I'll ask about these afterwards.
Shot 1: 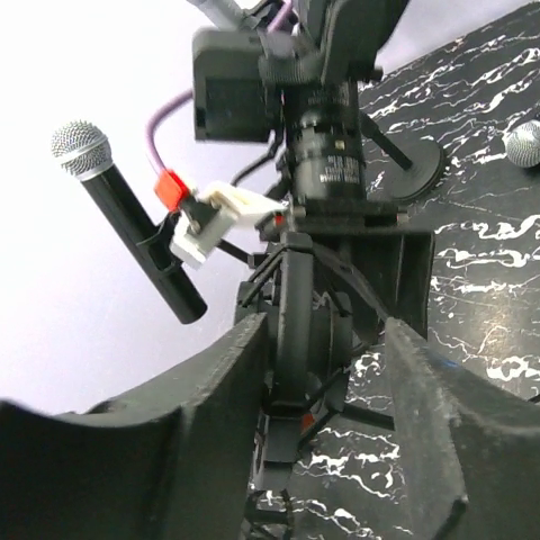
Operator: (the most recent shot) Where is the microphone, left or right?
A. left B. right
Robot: A
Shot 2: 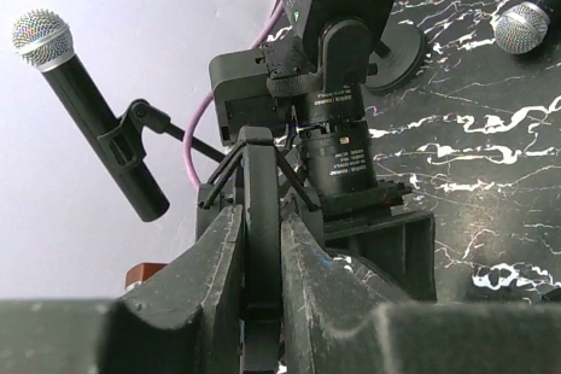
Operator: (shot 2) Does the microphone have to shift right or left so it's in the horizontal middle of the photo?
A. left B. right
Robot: B
